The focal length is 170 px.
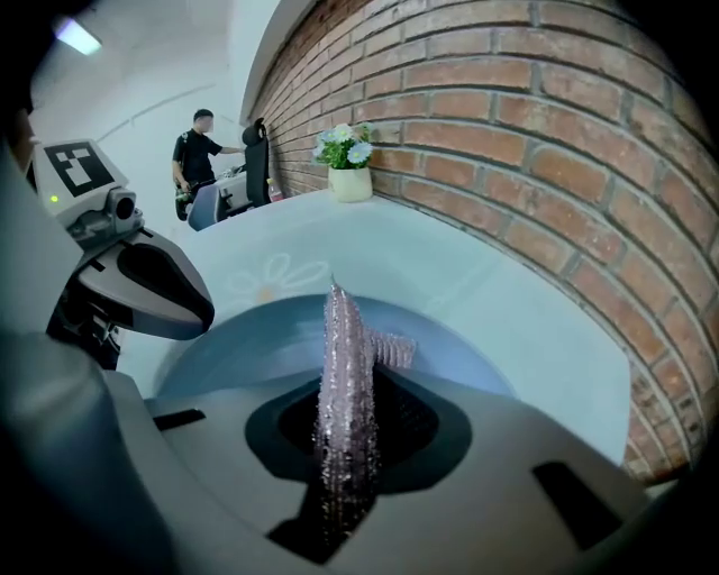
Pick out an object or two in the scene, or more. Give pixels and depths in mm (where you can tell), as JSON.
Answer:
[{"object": "plate", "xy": [252, 336], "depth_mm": 121}, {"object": "person", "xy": [203, 157]}]

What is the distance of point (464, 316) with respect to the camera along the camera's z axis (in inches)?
5.94

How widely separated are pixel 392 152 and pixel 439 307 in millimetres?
358

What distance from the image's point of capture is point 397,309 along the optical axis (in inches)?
4.78

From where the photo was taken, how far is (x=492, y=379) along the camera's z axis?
3.14 inches

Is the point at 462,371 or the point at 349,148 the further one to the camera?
the point at 349,148

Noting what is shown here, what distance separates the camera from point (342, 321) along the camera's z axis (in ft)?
0.31

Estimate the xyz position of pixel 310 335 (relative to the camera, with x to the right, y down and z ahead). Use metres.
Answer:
(-0.041, 0.042, 0.133)

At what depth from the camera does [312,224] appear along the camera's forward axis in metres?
0.30

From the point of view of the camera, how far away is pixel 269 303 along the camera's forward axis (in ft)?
0.41

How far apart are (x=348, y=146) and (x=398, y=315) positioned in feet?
1.20

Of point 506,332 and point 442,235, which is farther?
point 442,235

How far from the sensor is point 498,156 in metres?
0.17

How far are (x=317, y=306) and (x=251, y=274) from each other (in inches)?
5.49

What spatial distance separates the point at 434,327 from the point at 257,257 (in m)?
0.25

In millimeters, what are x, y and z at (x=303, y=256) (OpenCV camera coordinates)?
(-80, -39, 230)

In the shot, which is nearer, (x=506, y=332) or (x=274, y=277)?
(x=506, y=332)

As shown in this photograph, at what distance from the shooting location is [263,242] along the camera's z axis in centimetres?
26.9
